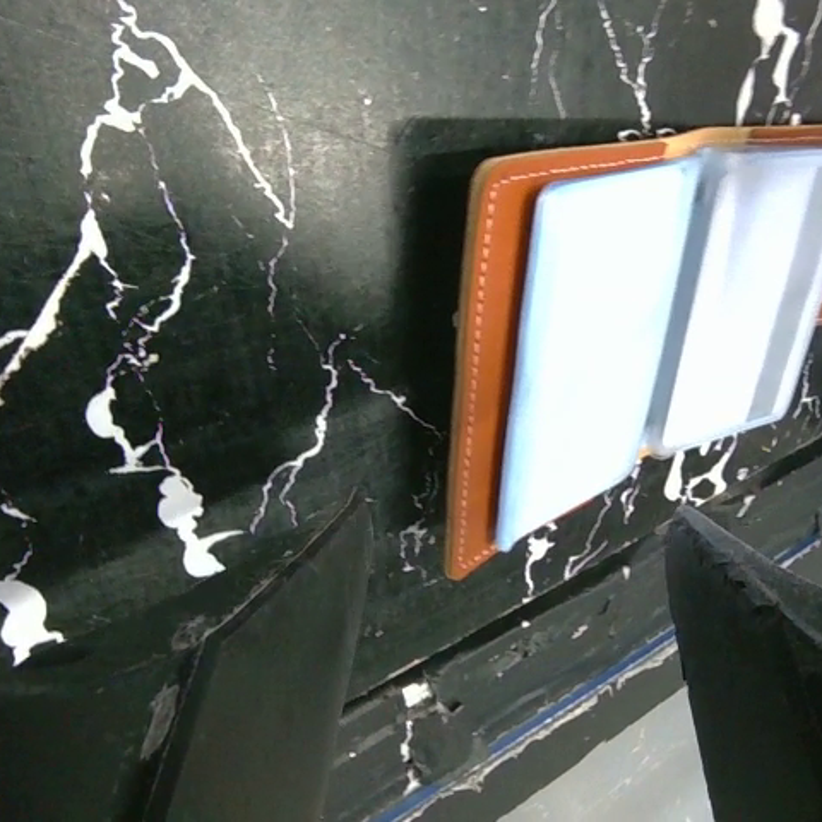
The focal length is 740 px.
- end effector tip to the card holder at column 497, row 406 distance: 2.8 centimeters
